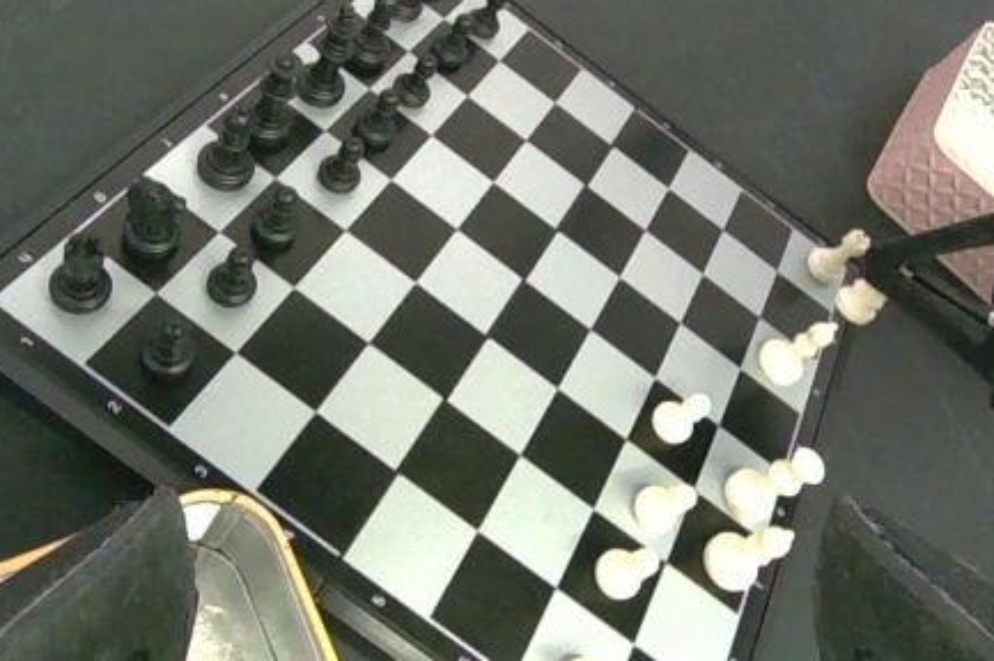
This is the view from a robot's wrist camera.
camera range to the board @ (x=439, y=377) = 0.311 metres
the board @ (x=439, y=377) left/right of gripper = Left
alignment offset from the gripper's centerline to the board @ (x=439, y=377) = Left 0.025 metres, down 0.104 metres
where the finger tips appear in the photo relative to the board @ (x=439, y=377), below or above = Below
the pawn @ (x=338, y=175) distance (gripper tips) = 0.248 metres
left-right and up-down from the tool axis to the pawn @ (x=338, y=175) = Left 0.064 metres, down 0.048 metres
